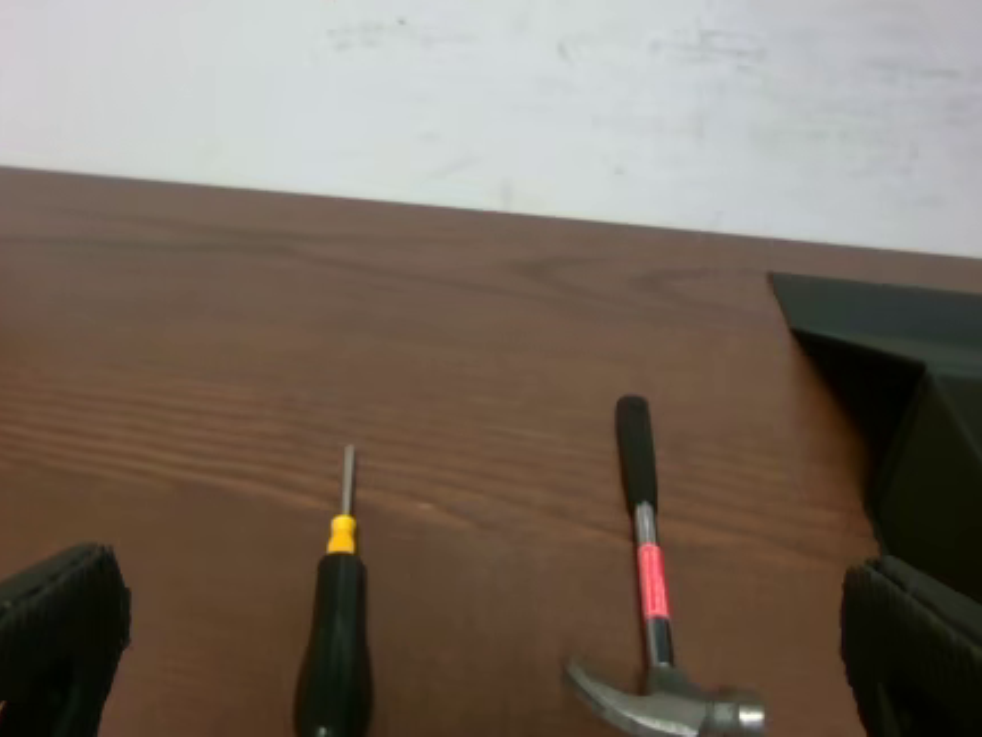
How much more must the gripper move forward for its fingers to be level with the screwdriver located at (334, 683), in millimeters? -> 95 millimeters.
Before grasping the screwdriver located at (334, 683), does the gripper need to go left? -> Yes.
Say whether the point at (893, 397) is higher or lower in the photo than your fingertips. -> Higher.
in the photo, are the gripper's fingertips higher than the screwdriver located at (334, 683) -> Yes.
